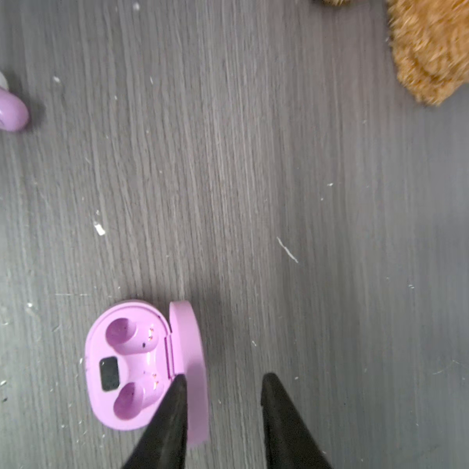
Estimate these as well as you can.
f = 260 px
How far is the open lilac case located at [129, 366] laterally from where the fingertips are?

1.8 inches to the left

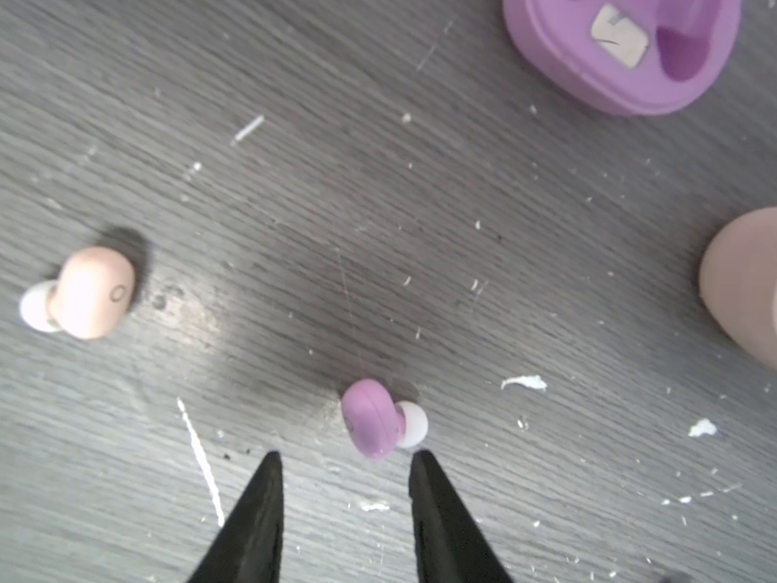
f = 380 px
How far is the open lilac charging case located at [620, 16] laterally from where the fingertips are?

2.5 inches to the right

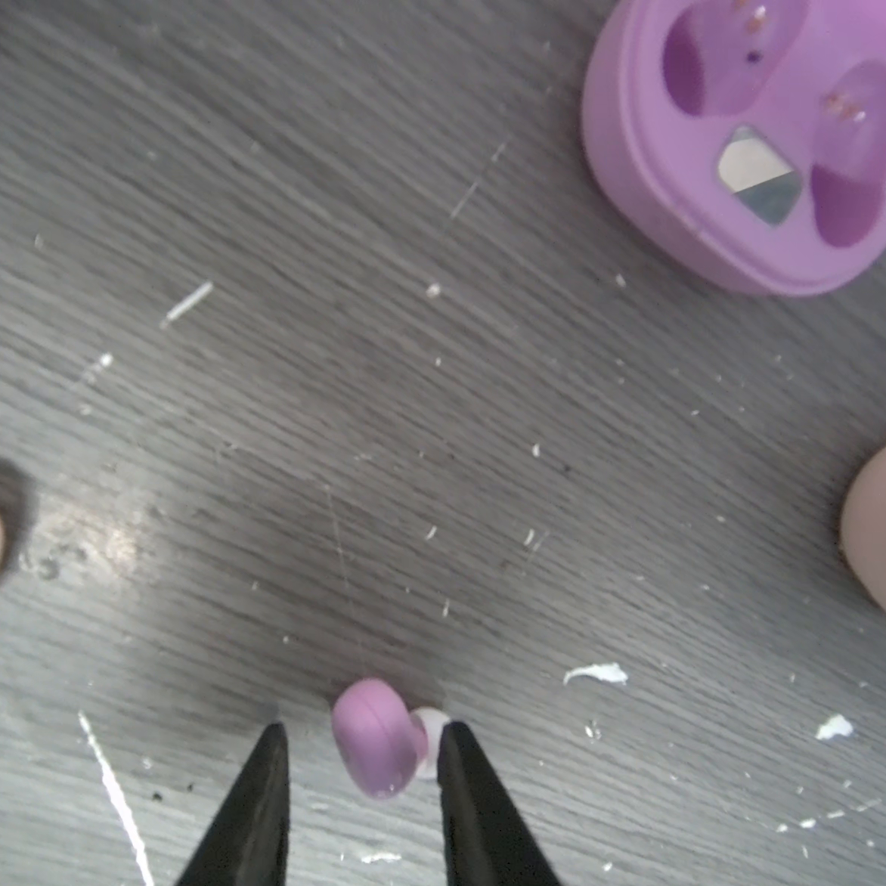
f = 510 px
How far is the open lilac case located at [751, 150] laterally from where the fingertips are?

2.3 inches to the right

